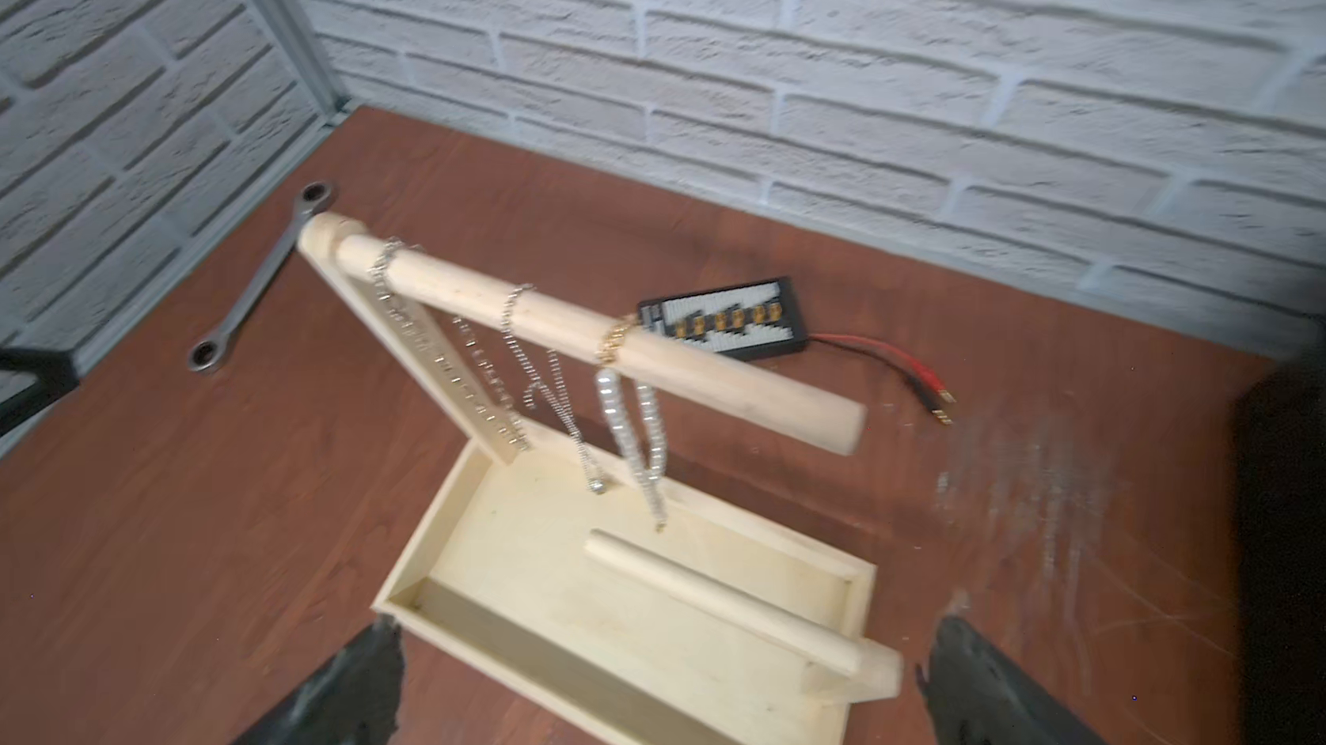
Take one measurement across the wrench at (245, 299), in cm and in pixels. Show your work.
Actual size ≈ 22.6 cm
Opposite edges: (196, 371), (327, 182)
Size in pixels = sqrt((327 - 196)^2 + (371 - 182)^2) = 230 px
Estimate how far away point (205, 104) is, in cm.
59.2
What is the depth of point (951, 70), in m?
0.399
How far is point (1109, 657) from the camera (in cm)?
34.9
